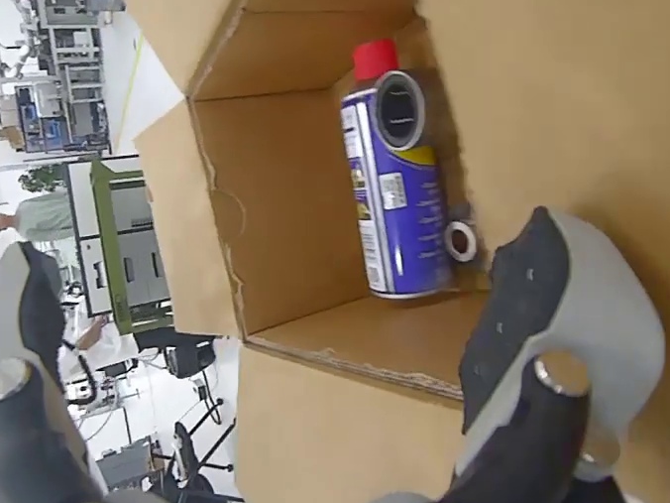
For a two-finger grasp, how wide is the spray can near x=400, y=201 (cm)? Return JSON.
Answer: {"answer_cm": 6.3}
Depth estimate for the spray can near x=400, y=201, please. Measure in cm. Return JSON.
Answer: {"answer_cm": 34.5}
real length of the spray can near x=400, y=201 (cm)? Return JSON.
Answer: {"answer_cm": 19.3}
